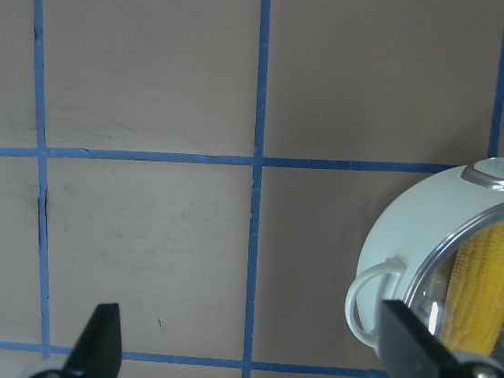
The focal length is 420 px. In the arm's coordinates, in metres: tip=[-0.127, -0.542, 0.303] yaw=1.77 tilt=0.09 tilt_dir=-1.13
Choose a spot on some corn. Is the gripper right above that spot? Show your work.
Corn: pixel (474, 304)
Where the gripper would land: (248, 177)
Gap right in the image ≈ 0.196 m
Gap up in the image ≈ -0.096 m
Image right, in the arm's axes = (cos(yaw), sin(yaw)) = (cos(1.77), sin(1.77)) = (-0.198, 0.980)
Image up, in the arm's axes = (-sin(yaw), cos(yaw)) = (-0.980, -0.198)
Move = gap right * image right + gap up * image up = 0.196 * (-0.198, 0.980) + (-0.096) * (-0.980, -0.198) = (0.055, 0.211) m
Goal = tip + move = (-0.127, -0.542) + (0.055, 0.211) = (-0.072, -0.331) m
Length of the move = sqrt(0.055^2 + 0.211^2) = 0.218 m
Lined up (within 0.02 m)? 0.218 >= 0.02, so no
